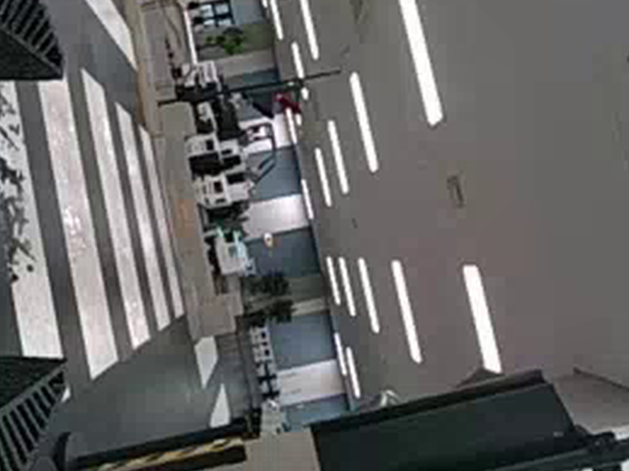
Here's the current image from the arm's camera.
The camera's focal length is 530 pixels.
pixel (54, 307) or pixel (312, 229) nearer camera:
Pixel (54, 307)
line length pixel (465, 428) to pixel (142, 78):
5.86 m
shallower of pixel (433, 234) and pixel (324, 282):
Pixel (433, 234)
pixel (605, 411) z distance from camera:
2.44 m
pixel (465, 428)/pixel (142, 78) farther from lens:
Pixel (142, 78)
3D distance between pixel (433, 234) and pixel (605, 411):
2.67 m
